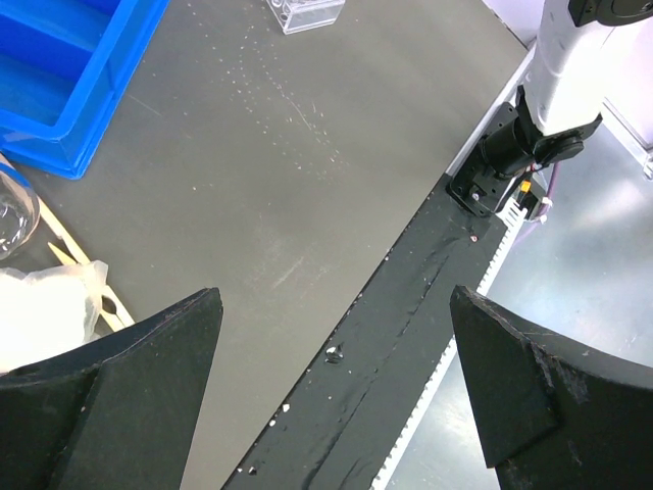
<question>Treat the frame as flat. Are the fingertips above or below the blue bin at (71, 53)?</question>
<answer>Below.</answer>
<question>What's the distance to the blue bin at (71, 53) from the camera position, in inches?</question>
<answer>12.4 inches.</answer>
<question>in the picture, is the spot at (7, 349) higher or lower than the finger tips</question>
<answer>Lower.</answer>
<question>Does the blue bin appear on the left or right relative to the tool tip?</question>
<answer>Left.</answer>
